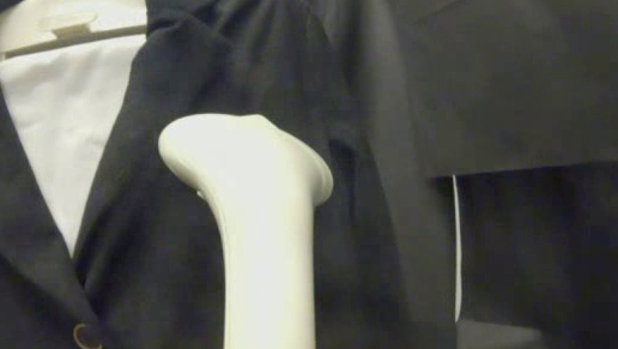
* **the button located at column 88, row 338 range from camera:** 17.4cm
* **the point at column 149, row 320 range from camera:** 19.4cm
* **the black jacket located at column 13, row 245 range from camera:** 16.6cm
